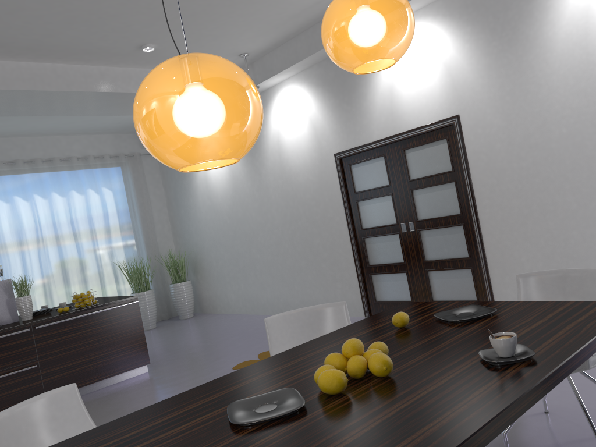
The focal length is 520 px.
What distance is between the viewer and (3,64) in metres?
5.27

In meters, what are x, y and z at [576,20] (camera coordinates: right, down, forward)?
(2.26, -1.65, 4.18)

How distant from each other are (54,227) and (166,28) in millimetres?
4616

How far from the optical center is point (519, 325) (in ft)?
6.43

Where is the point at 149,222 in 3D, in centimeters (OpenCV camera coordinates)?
(-272, -2, 949)

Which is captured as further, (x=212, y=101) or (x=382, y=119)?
(x=382, y=119)

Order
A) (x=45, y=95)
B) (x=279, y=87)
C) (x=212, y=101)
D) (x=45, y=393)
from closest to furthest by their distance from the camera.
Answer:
(x=212, y=101)
(x=45, y=393)
(x=45, y=95)
(x=279, y=87)

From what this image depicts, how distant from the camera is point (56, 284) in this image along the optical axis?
27.4ft

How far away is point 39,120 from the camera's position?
759 cm

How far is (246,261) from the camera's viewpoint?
8.15 metres

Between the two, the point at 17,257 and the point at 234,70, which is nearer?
the point at 234,70

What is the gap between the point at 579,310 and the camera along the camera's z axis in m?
2.00

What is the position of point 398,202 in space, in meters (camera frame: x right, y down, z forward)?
(1.13, -0.24, 5.80)

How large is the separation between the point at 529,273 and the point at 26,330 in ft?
14.5

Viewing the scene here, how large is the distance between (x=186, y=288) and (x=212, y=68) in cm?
809

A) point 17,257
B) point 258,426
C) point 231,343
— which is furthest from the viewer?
point 17,257

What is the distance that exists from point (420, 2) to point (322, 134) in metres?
2.01

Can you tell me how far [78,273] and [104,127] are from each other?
2.49 metres

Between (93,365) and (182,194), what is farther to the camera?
(182,194)

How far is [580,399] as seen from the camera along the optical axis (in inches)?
95.2

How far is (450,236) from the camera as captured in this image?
5386mm

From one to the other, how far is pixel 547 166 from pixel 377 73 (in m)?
2.13

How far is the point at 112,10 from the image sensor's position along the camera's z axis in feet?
15.2
